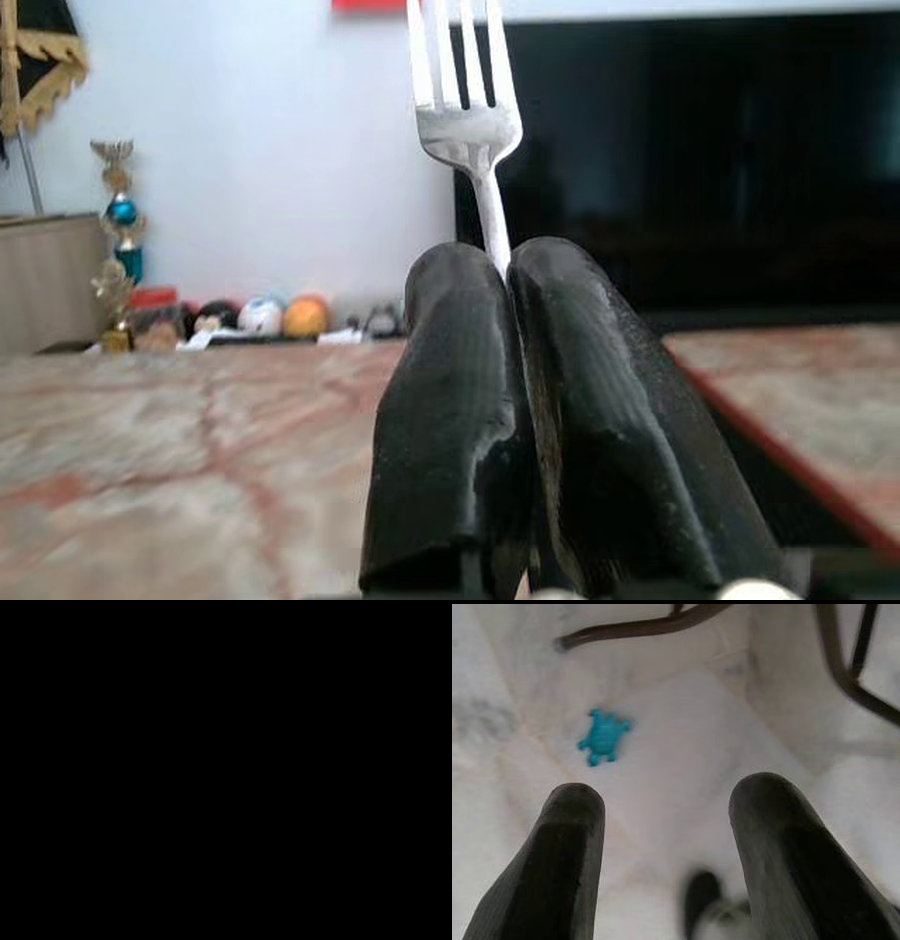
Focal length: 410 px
Can you tell how far point (x=530, y=736) is from the camera?
1: 0.318 metres
2: 0.667 metres
2
Can you tell how far the small blue toy @ (x=605, y=735) is from the camera?
1: 0.448 metres
2: 0.991 metres
3: 1.473 metres
4: 0.666 metres
4
Can you tell how far point (x=554, y=729) is from the camera?
1: 1.399 metres
2: 0.669 metres
2
